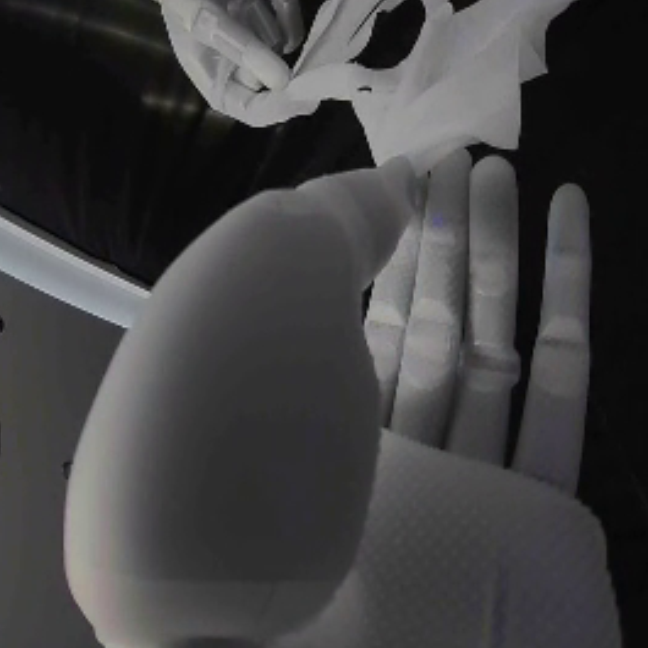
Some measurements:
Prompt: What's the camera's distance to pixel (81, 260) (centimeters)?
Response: Approx. 122.3 centimeters.

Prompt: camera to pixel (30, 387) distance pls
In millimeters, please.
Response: Approx. 931 millimeters.

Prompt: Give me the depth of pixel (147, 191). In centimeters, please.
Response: Approx. 115.2 centimeters.

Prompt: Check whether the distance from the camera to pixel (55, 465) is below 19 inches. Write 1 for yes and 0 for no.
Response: 0

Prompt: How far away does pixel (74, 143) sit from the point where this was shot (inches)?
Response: Approx. 37.8 inches.

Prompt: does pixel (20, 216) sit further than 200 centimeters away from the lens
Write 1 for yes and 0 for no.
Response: 0

